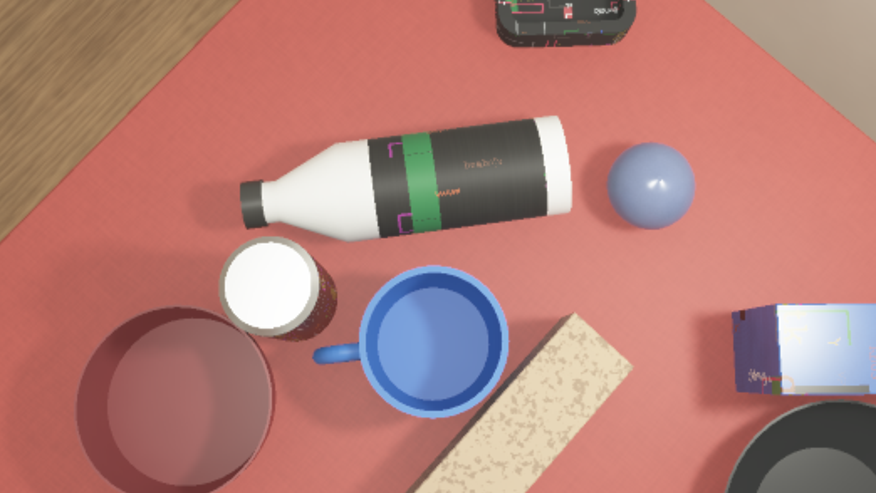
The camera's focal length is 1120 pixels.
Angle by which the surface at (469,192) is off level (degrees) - 27 deg
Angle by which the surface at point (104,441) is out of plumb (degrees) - 8 deg
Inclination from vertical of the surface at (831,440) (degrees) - 43 deg
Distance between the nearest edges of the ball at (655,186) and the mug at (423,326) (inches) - 4.0 in
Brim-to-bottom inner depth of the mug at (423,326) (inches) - 2.7 in
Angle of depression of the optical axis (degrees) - 84 deg
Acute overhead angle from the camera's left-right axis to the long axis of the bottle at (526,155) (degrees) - 8 deg
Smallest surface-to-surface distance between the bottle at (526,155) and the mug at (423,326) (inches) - 1.0 in
